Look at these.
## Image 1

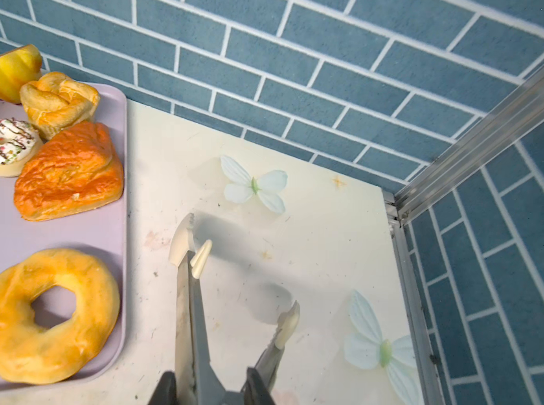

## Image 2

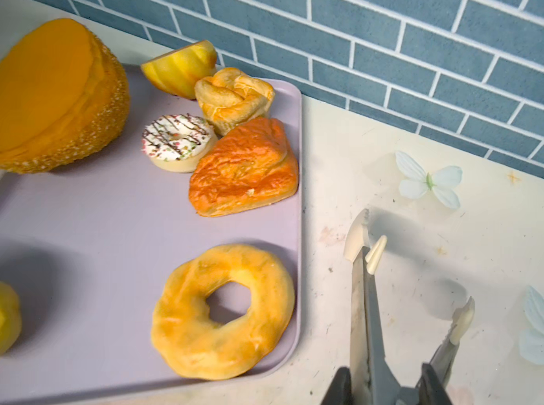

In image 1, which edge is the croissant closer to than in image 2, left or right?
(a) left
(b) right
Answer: a
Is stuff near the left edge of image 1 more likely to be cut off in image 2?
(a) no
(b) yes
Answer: a
